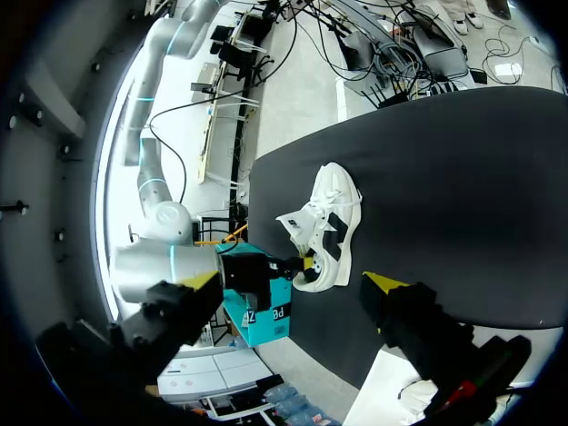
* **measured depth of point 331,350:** 42.6 centimeters
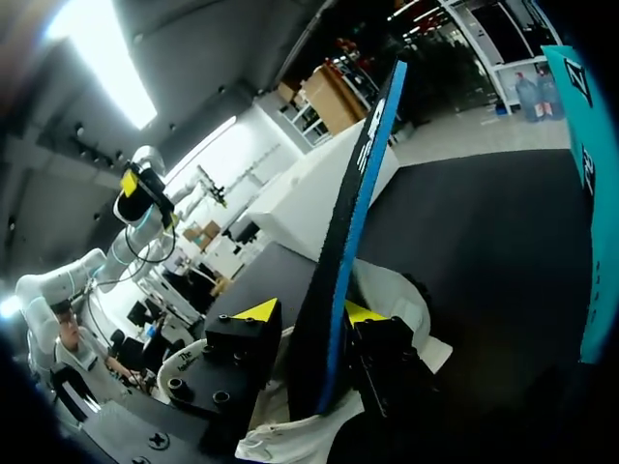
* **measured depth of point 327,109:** 309.4 centimeters
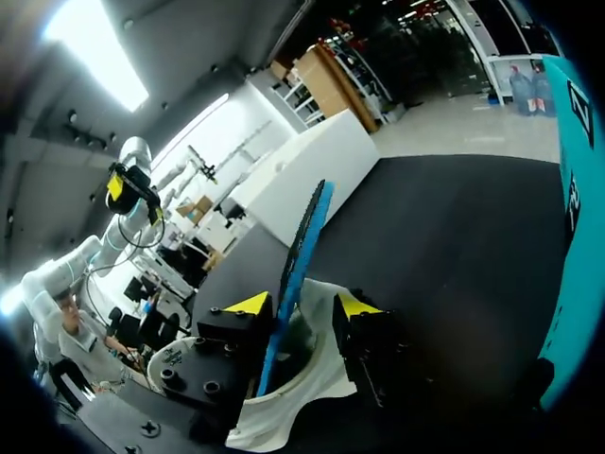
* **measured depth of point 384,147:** 227.6 centimeters
